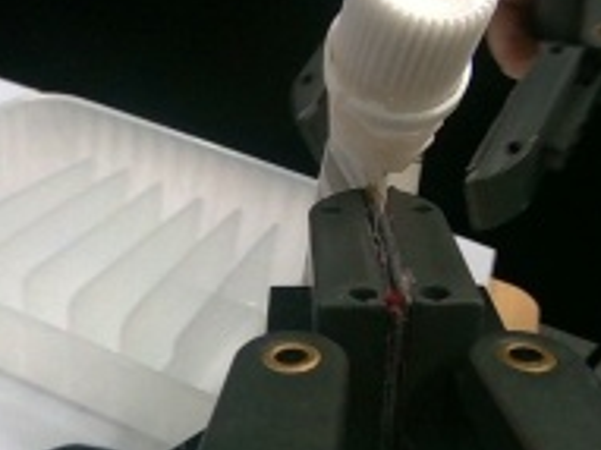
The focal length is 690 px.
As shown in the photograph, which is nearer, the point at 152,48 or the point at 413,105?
the point at 413,105

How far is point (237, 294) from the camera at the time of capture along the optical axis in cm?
34.7

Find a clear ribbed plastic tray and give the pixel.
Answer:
(64, 240)

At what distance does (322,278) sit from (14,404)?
288 millimetres

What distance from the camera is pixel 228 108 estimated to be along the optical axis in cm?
118.0

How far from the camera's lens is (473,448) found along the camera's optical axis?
0.253ft

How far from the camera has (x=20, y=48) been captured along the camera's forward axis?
1.330m

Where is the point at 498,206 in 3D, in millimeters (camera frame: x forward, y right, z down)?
(155, 45, -4)

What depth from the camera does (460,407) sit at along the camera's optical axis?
0.259 ft

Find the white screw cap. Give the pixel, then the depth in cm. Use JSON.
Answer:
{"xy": [423, 4], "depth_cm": 7.7}

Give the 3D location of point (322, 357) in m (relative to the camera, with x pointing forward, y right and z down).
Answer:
(0.070, 0.002, 0.014)

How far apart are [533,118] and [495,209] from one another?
0.022m

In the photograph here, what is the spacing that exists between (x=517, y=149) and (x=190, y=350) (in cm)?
18.7

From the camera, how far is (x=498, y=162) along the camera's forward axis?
14.7cm

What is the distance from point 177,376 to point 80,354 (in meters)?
0.049

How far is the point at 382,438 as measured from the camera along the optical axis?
0.267 ft

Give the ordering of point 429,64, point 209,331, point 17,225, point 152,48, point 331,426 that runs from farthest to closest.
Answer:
point 152,48 > point 17,225 > point 209,331 > point 429,64 > point 331,426

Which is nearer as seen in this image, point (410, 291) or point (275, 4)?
point (410, 291)

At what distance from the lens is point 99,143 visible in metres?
0.420
